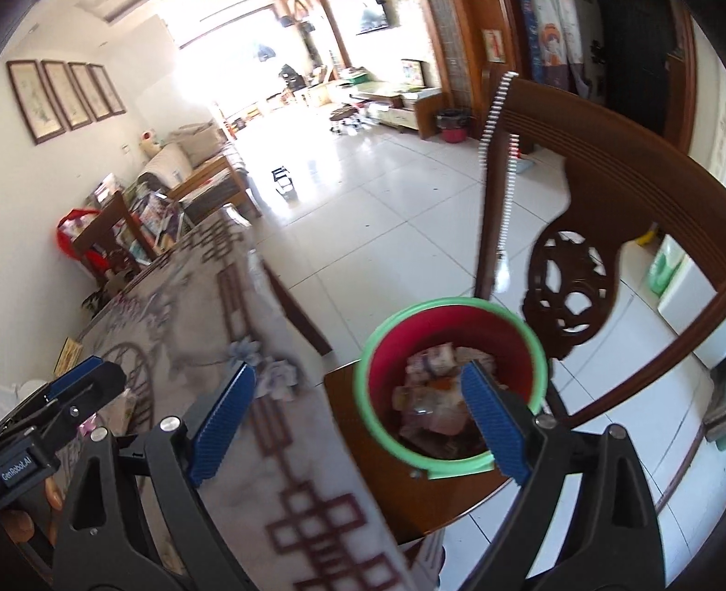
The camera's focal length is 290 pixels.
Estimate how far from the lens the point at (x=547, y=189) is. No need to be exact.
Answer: about 1.4 meters
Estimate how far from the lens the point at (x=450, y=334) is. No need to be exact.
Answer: about 0.4 meters
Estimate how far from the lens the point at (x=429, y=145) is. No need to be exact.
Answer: about 2.1 meters
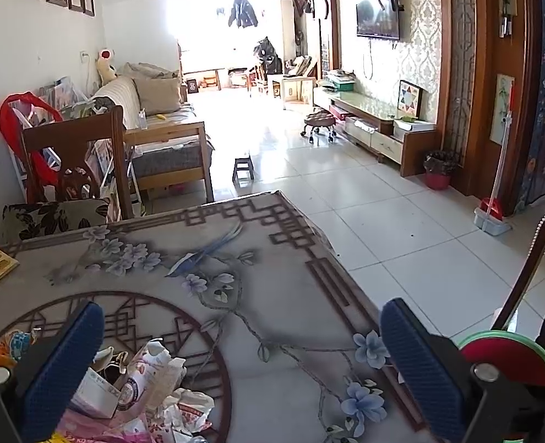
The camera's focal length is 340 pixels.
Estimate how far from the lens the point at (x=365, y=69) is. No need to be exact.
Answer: about 3.4 meters
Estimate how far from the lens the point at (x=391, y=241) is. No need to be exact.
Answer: about 1.9 meters
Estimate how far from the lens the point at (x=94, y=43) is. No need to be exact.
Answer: about 2.5 meters
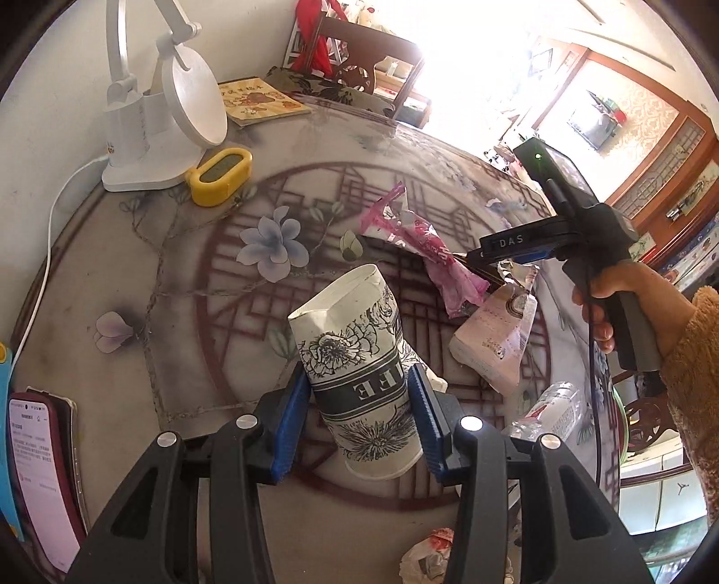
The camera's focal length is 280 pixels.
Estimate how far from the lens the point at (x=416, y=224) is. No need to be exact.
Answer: about 0.3 meters
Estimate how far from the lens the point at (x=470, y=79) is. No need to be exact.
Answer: about 3.3 meters
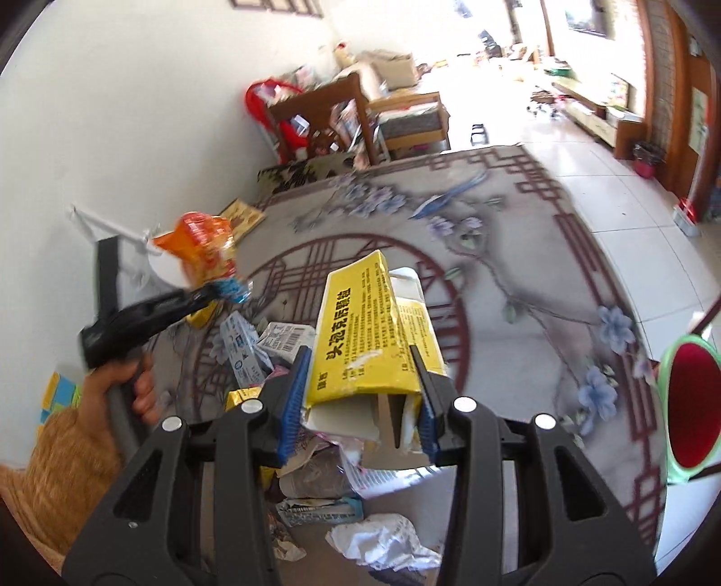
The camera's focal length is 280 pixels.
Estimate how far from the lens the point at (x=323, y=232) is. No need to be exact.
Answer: about 0.5 meters
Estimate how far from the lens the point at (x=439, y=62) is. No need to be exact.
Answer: about 3.6 meters
